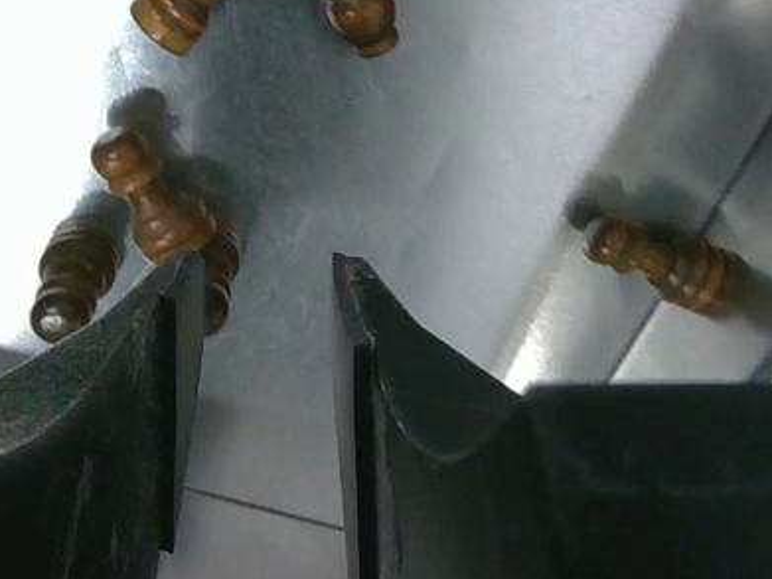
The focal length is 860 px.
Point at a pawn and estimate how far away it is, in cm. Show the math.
Pixel: (694, 271)
Edges: (587, 238), (737, 288)
Span in the image = sqrt((737 - 587)^2 + (288 - 238)^2) = 158 px
True span ≈ 3.3 cm
Depth = focal length * true span / span in the image = 860 * 3.3 / 158 = 18.0 cm
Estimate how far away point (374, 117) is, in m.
0.178
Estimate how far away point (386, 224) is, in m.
0.188
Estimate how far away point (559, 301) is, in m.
0.198
